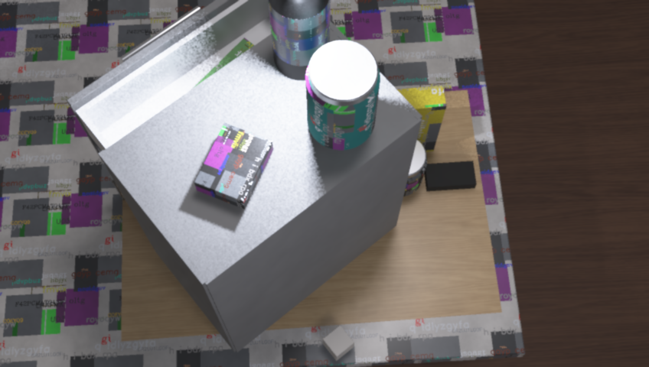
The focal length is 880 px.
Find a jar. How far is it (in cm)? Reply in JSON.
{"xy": [342, 95], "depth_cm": 101.7}
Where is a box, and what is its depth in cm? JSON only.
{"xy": [450, 176], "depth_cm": 156.3}
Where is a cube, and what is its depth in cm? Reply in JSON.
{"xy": [338, 342], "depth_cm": 143.5}
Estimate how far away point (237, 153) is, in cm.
110.8
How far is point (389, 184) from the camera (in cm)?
130.2
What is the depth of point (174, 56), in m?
1.239
